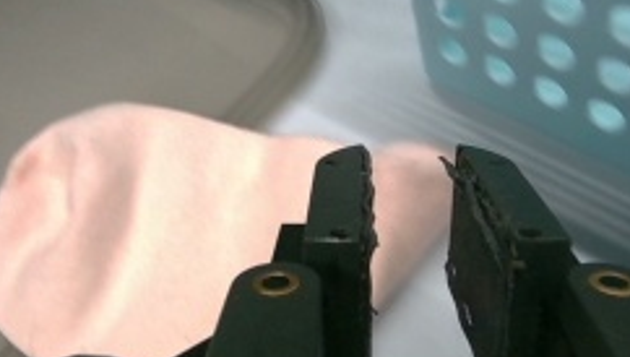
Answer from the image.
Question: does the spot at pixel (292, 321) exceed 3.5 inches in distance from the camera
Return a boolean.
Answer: false

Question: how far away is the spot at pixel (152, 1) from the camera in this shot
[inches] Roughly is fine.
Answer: ~9 inches

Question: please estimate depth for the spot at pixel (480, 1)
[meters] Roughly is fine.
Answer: ~0.13 meters

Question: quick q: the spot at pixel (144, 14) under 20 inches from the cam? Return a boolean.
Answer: true

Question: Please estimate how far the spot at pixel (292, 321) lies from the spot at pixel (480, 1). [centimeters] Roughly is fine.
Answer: ~10 centimeters

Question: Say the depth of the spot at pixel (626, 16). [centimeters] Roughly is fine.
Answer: ~11 centimeters

